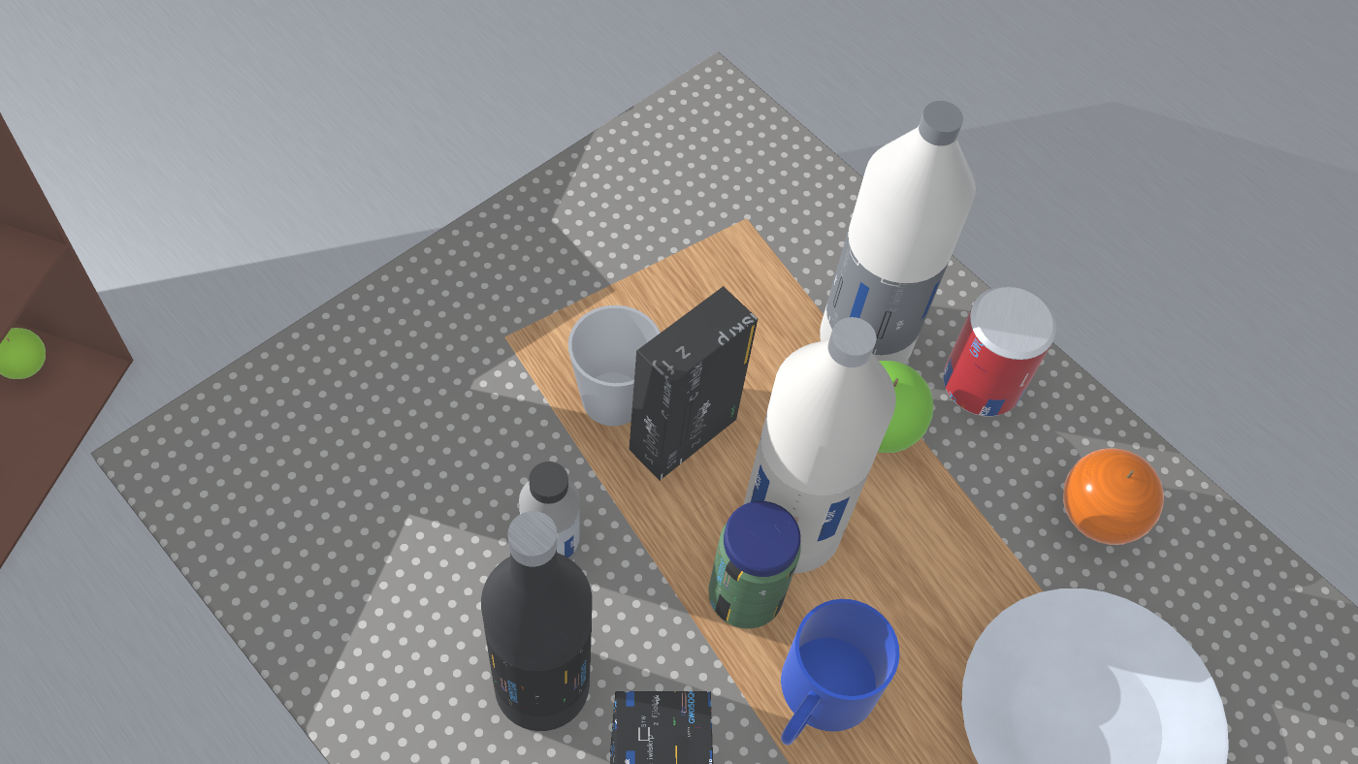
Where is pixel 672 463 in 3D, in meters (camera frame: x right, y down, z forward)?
(-0.005, 0.071, 1.203)

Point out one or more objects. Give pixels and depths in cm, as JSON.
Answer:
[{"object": "bottle", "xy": [824, 435], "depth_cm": 97.1}, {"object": "mug", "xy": [840, 664], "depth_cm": 113.5}]

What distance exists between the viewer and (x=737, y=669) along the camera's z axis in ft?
3.714

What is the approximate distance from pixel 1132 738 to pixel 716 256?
56.5cm

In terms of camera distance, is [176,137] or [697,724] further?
[176,137]

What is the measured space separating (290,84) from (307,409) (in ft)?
4.660

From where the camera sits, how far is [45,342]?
7.158ft

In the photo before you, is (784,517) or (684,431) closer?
(784,517)

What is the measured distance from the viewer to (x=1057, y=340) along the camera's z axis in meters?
2.316

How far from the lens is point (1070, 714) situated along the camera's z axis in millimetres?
1127

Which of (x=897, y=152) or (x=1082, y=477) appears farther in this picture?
(x=1082, y=477)

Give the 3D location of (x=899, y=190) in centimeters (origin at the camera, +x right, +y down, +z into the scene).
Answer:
(16.9, -14.7, 106.7)

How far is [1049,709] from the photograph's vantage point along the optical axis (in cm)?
112.8

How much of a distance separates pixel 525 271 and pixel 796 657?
468 millimetres

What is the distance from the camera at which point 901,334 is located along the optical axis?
1.217 metres

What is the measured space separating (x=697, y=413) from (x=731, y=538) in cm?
14.2

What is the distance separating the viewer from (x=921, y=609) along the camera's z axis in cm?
116.8

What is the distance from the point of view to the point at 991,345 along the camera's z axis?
3.853 ft
